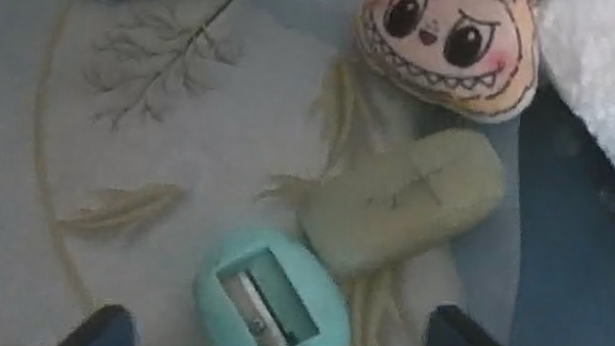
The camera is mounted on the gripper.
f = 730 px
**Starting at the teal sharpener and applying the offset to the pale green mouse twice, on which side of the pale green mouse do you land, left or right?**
right

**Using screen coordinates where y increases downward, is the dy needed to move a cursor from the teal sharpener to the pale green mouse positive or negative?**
negative

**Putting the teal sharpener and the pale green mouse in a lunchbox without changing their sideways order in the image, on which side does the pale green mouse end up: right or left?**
right

